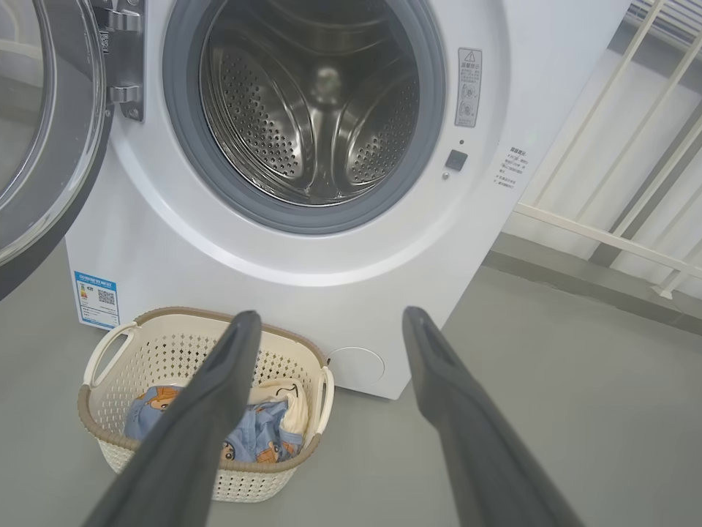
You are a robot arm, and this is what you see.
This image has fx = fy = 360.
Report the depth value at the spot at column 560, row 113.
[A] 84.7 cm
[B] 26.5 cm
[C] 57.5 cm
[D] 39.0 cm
D
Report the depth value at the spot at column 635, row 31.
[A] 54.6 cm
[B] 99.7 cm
B
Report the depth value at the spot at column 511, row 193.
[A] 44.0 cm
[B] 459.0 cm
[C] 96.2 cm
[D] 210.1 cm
A
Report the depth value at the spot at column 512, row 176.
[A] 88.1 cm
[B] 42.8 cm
B
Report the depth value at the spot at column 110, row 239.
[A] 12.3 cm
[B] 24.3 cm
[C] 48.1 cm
C
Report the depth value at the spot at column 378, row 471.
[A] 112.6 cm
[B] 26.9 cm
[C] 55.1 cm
C
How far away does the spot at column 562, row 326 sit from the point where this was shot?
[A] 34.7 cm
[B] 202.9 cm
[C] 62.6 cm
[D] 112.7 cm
D
